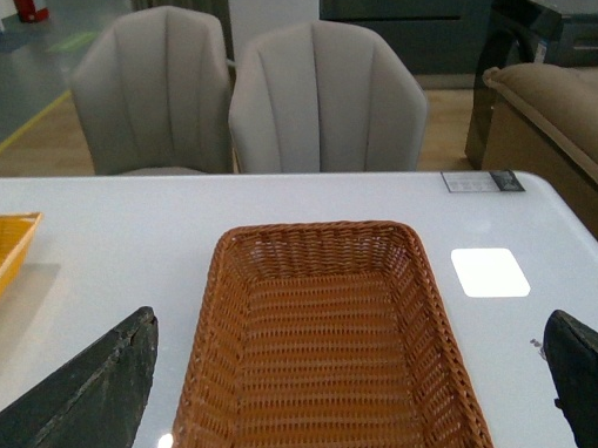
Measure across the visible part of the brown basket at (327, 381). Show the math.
True size ≈ 24.0 cm
Edge pixels: (190, 357), (461, 357)
Size in pixels = 461 − 190 = 271 px
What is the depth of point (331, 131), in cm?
119.1
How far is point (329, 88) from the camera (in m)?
1.152
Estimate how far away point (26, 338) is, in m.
0.534
